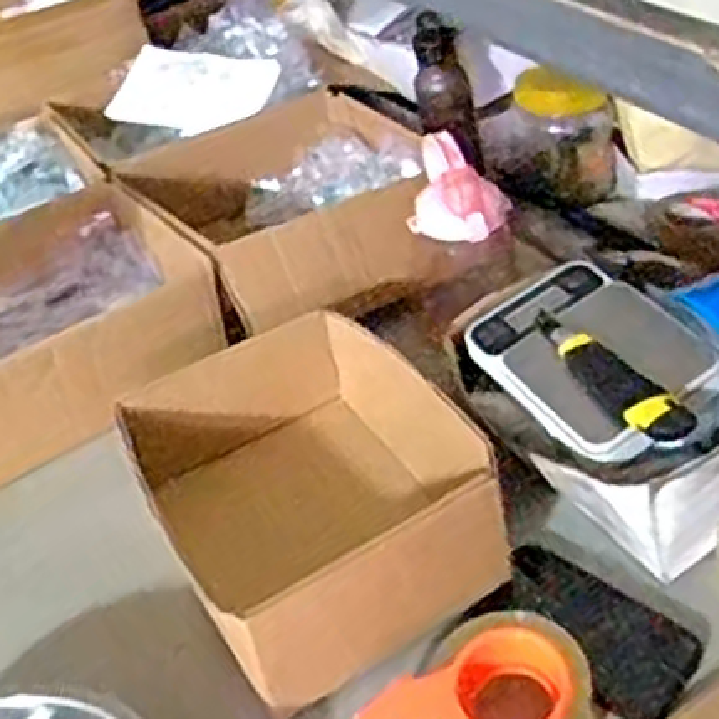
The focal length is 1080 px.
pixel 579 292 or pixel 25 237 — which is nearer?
pixel 579 292

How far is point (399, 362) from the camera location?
0.939 meters

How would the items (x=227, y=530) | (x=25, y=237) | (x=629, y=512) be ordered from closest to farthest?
(x=629, y=512)
(x=227, y=530)
(x=25, y=237)

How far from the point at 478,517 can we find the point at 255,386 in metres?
0.271

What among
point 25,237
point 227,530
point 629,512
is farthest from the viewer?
point 25,237

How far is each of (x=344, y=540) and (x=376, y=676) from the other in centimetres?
15.9

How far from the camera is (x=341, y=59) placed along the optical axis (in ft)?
4.916

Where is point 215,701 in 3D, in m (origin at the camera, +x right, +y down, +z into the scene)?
(-0.096, 0.230, 0.813)

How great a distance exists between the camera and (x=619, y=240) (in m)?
1.215

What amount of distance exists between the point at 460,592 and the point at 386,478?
18.5cm

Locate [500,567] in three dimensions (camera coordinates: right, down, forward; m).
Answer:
(0.103, 0.145, 0.801)

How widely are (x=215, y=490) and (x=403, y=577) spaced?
0.697ft

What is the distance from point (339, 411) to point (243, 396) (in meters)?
0.086

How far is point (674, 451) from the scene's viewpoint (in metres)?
0.862

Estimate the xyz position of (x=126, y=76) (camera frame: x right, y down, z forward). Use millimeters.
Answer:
(-307, -375, 1413)

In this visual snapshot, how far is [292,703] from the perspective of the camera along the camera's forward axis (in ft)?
2.561

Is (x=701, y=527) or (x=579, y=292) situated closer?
(x=701, y=527)

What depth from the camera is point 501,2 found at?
1.077m

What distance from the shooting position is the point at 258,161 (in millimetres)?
1362

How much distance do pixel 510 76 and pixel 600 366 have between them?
51.6 centimetres

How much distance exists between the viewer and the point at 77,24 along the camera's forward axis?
141.4 cm

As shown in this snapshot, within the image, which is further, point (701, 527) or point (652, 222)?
point (652, 222)

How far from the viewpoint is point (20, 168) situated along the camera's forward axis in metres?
1.342
